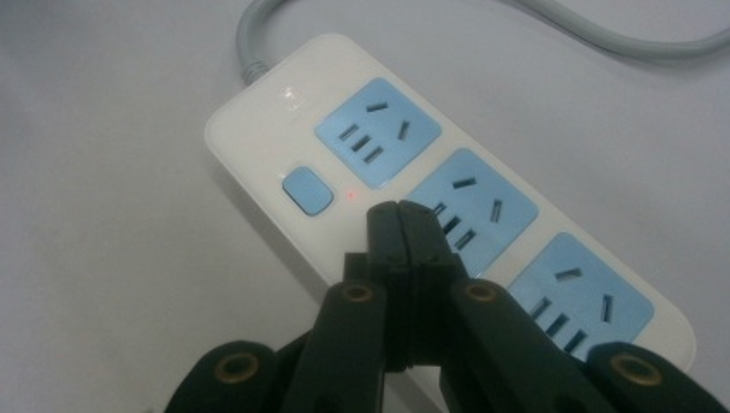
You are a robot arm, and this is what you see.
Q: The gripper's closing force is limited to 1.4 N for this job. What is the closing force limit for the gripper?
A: The closing force limit is 1.4 N.
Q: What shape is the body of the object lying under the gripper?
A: A long rectangle with rounded corners
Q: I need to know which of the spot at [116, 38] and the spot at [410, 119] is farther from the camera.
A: The spot at [116, 38].
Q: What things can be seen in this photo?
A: A white and blue power strip with a grey cord lies on a pale surface, with a black gripper in front of it.
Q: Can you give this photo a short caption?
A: Robot gripper over a power strip
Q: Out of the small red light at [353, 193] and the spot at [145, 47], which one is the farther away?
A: The spot at [145, 47].
